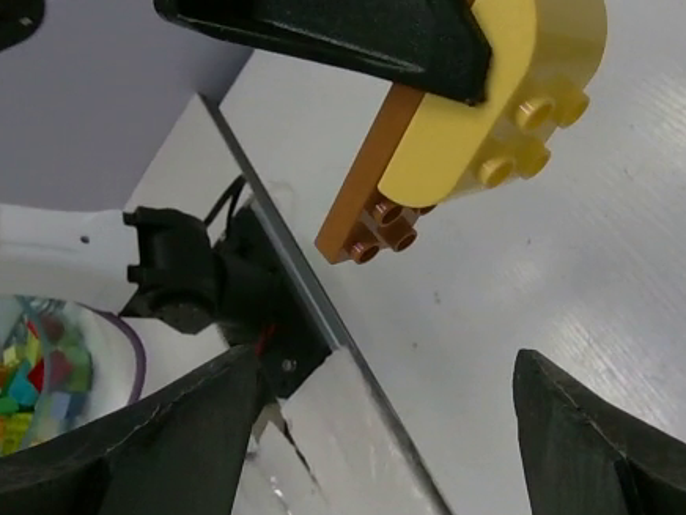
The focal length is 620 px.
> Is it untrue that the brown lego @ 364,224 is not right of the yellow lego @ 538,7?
no
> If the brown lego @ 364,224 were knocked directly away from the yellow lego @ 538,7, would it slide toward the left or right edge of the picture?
left
